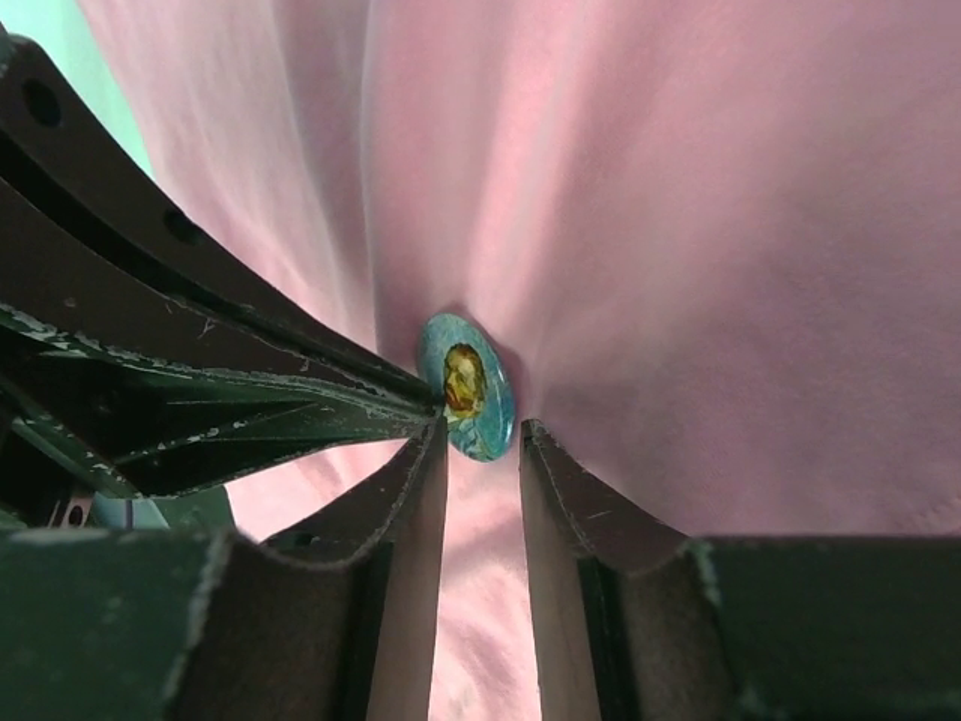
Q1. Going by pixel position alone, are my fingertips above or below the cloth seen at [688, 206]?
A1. In the image, the fingertips are below the cloth seen at [688, 206].

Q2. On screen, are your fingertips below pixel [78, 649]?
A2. No.

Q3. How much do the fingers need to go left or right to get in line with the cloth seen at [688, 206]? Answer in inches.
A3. Measured left/right from the fingertips, the cloth seen at [688, 206] sits 1.5 in to the right.

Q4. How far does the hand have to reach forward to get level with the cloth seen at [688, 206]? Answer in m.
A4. Looking down the gripper's axis, the fingertips are behind the cloth seen at [688, 206] by 0.010 m.

